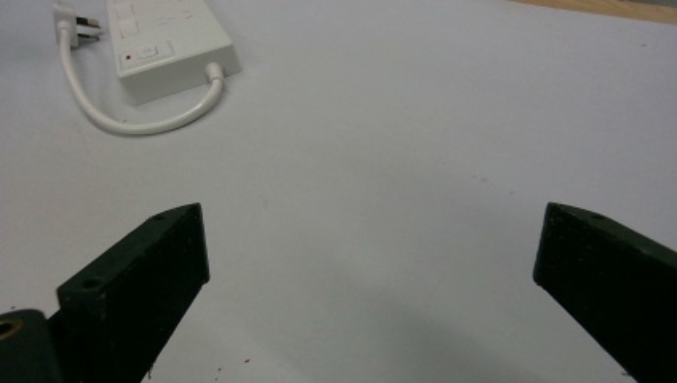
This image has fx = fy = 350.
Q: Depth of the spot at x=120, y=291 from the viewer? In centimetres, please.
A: 6 centimetres
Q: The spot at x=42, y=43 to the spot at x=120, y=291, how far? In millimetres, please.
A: 411 millimetres
